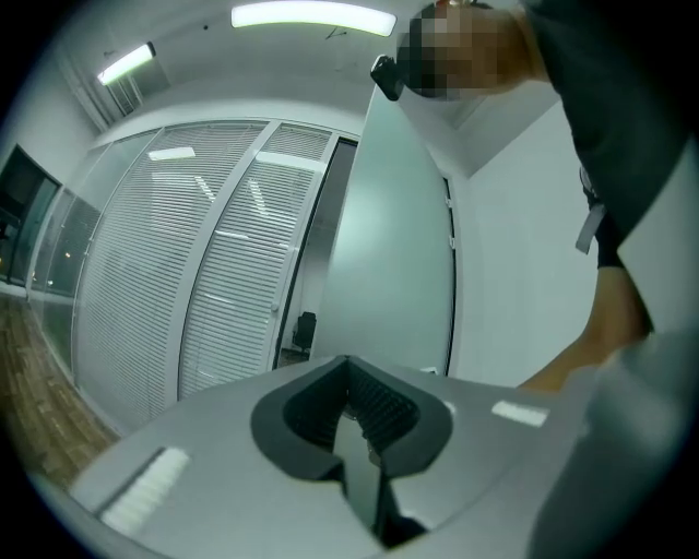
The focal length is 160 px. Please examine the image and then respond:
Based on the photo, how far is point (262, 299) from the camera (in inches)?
24.20

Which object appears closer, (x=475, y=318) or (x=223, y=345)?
(x=223, y=345)

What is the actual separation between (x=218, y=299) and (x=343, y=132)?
1.260 m

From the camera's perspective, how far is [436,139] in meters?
1.240

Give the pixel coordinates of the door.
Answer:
(399, 252)

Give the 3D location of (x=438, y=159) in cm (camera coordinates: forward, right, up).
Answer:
(112.2, 75.0, 98.9)

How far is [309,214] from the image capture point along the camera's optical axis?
73.9 cm

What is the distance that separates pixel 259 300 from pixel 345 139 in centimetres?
112.8

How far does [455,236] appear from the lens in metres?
0.921

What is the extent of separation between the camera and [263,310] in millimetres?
607

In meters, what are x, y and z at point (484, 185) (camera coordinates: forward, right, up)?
(0.958, 1.032, 0.705)

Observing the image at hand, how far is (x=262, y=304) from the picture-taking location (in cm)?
61.1

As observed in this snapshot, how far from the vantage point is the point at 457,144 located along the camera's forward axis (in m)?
1.347

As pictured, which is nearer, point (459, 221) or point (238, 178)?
point (238, 178)

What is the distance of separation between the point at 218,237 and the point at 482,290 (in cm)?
144.7

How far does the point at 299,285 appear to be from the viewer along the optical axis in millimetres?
685

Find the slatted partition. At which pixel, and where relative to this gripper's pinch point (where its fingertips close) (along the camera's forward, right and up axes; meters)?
(208, 261), offset (0.472, -0.619, 0.119)

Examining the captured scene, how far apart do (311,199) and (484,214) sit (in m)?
1.161

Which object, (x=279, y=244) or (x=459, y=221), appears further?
(x=459, y=221)
